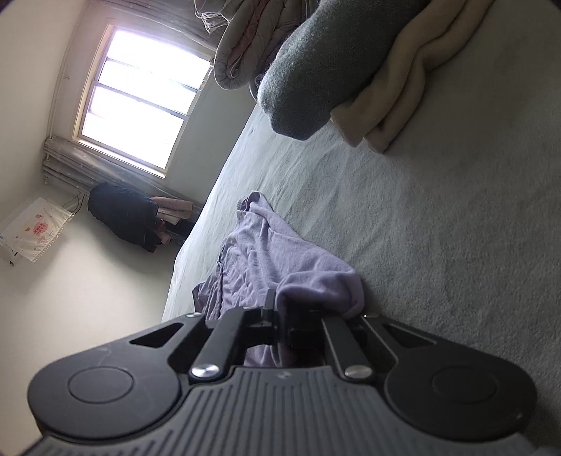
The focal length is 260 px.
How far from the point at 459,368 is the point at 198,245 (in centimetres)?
102.9

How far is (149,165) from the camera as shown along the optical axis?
259.8 cm

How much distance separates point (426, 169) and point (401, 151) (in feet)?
0.093

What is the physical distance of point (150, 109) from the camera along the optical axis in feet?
7.475

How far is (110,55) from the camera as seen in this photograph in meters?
1.815

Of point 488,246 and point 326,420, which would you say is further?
point 488,246

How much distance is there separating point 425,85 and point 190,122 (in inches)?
102.97

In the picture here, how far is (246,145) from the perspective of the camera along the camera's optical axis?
88.8 cm

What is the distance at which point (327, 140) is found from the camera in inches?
9.65

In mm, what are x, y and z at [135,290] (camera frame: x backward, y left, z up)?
(-2176, 1412, -557)

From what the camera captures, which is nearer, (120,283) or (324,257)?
(324,257)

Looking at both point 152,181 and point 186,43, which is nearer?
point 186,43

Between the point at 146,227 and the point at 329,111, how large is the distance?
2.683 m

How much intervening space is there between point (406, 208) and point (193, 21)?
2.488m

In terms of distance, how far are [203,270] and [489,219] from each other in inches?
26.08

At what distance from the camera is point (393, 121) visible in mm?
141

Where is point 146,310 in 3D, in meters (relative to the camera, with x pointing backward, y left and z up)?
(-2.101, 1.256, -0.721)

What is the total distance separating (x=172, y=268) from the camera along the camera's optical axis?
2636mm

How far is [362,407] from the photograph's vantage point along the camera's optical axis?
0.144ft

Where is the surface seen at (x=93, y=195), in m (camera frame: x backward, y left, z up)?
(-2.303, 2.088, 0.402)

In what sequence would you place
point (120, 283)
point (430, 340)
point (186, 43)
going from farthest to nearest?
point (120, 283), point (186, 43), point (430, 340)

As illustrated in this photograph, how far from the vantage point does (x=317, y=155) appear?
0.253 meters

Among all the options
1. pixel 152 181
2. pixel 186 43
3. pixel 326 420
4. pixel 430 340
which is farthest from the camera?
pixel 152 181
